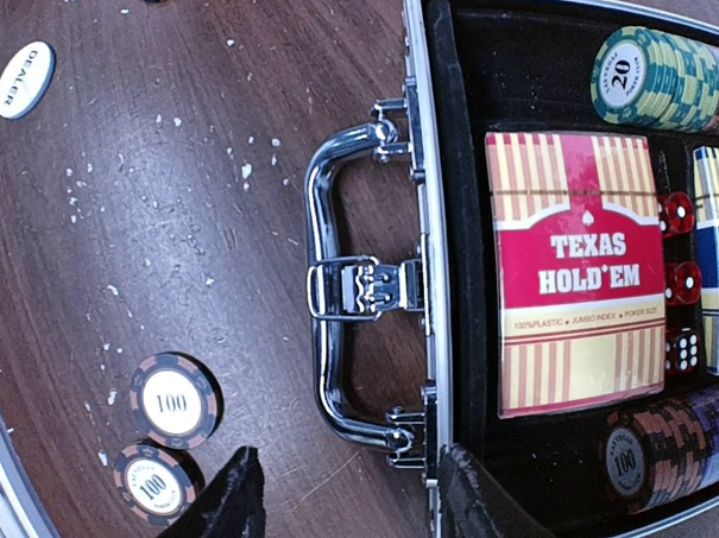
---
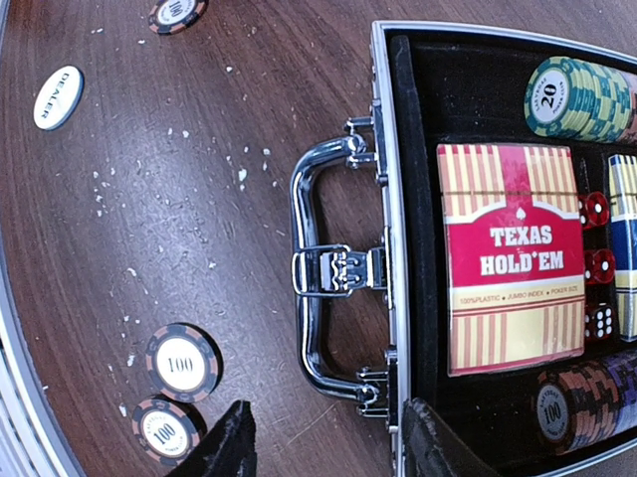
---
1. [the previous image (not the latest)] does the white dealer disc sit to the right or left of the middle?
left
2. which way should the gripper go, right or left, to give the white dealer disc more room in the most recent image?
right
